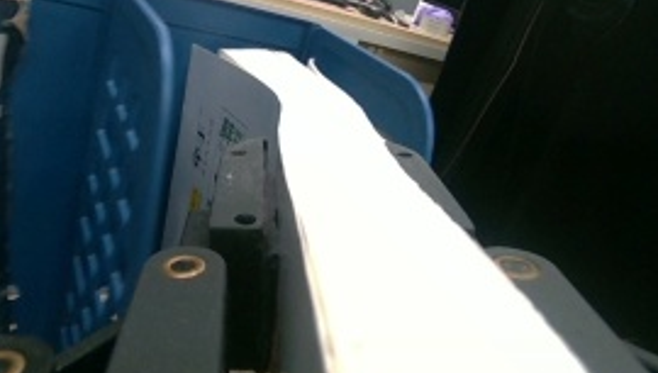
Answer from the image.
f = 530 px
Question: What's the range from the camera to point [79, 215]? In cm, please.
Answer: 19.5

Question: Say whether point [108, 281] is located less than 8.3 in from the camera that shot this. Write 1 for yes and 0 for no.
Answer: 1

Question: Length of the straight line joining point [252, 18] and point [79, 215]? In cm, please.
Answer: 10.3

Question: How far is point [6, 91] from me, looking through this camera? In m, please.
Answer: 0.168

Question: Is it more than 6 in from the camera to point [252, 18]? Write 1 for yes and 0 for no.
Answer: 1

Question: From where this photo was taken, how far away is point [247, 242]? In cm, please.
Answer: 8.0

